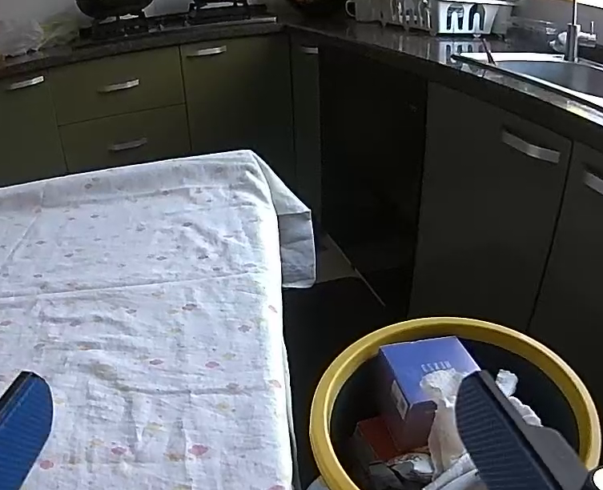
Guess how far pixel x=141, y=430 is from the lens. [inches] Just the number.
11.3
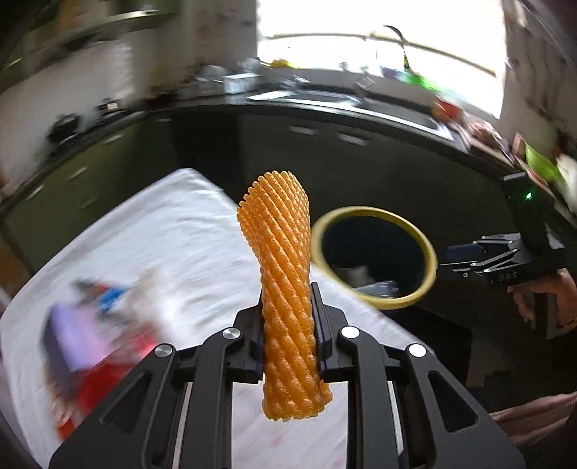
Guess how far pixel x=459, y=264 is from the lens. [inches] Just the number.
7.5
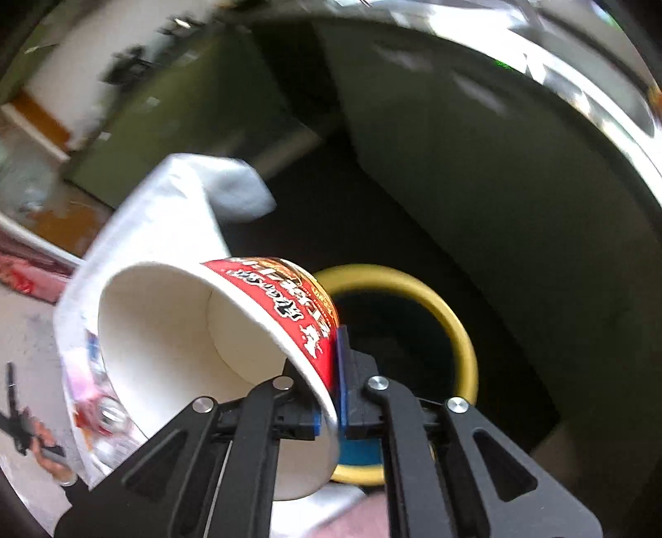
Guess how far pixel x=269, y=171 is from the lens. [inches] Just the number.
49.2
